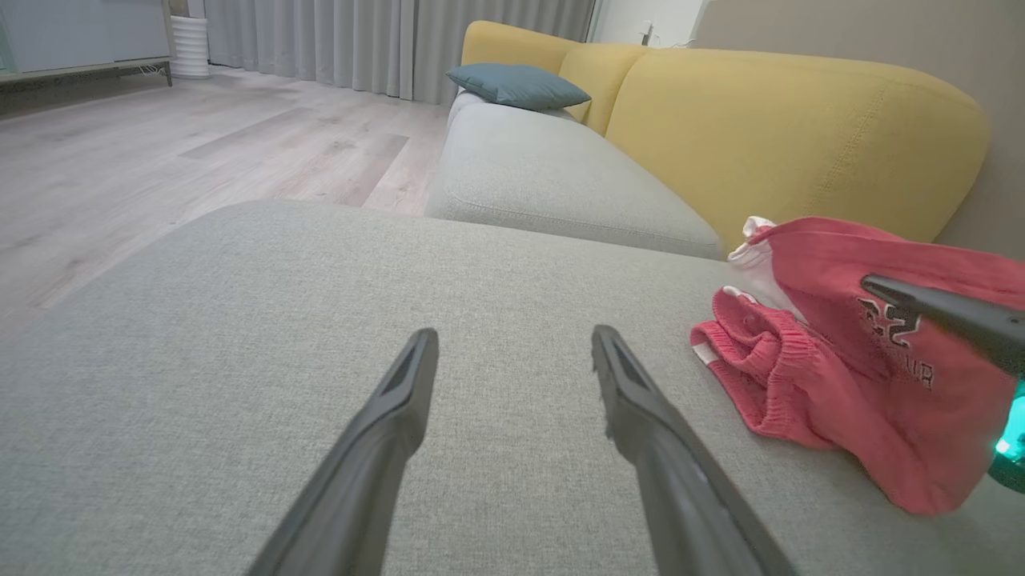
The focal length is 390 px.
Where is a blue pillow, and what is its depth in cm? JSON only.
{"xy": [521, 86], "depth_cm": 156.9}
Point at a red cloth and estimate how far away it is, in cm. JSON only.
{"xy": [852, 378], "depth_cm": 22.8}
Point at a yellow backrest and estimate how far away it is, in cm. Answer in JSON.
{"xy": [785, 137], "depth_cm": 68.1}
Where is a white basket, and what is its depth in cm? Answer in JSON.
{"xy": [190, 66], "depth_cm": 243.4}
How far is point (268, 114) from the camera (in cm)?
209.0
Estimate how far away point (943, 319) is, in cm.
18.6
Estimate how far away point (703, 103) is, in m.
0.942
